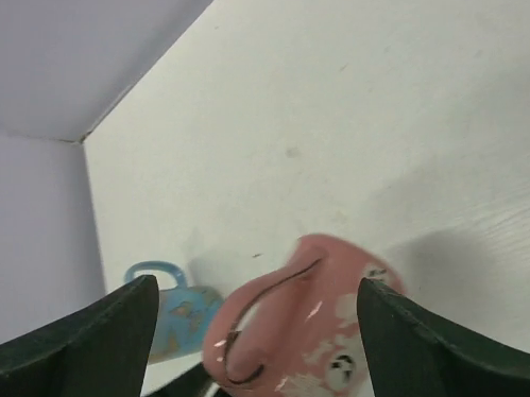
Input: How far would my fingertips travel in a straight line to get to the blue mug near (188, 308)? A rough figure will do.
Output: Around 37 cm.
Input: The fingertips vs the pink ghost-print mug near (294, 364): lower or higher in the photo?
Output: Higher.
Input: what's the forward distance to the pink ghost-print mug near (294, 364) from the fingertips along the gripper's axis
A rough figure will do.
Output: Around 1 cm.
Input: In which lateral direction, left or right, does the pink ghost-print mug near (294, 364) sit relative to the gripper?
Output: Right.
